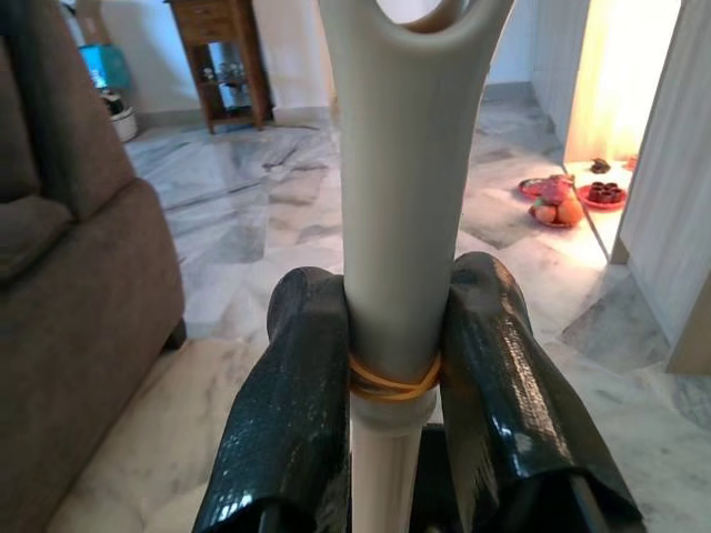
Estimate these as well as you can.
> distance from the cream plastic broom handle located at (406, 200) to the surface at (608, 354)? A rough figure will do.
around 45 in
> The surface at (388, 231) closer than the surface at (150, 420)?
yes
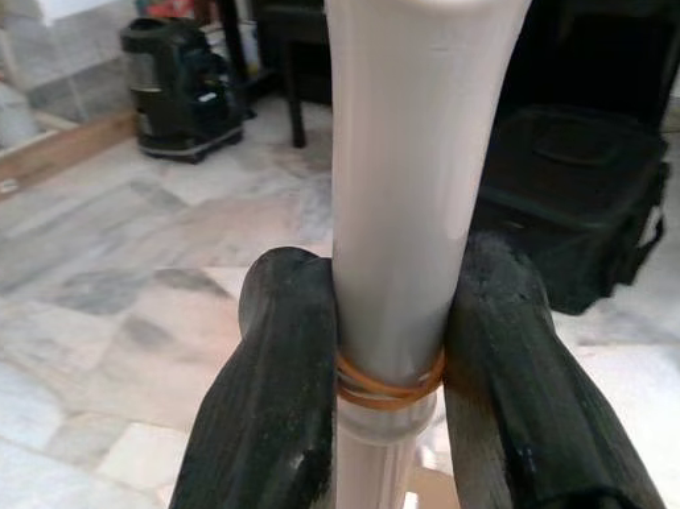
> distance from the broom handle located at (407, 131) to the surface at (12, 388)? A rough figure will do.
around 47 in
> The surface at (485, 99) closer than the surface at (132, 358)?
yes
